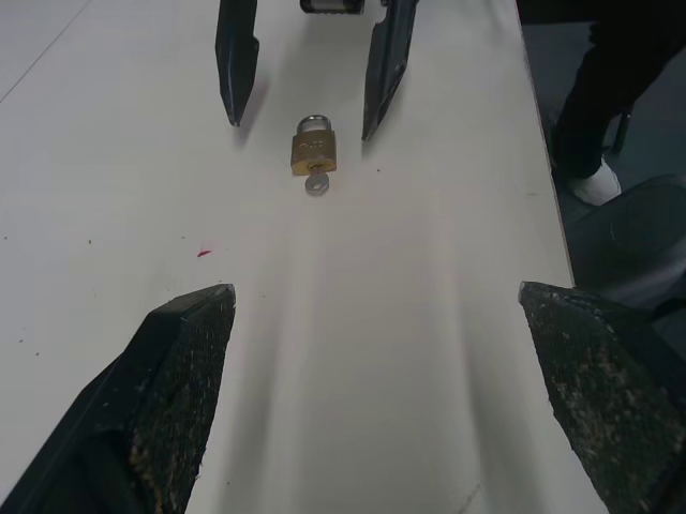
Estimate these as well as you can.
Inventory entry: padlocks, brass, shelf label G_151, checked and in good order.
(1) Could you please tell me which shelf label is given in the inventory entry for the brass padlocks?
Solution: The shelf label given for the brass padlocks is G_151.
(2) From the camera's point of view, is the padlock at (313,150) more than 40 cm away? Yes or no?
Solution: No.
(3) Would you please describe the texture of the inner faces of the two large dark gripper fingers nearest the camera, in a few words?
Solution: Rough, worn and speckled.
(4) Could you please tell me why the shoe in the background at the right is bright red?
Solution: The shoe in the background is actually white, not bright red.
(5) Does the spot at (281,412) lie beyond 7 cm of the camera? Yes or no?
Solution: Yes.
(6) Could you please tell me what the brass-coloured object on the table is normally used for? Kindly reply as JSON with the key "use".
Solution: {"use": "locking things such as doors, lockers or boxes"}
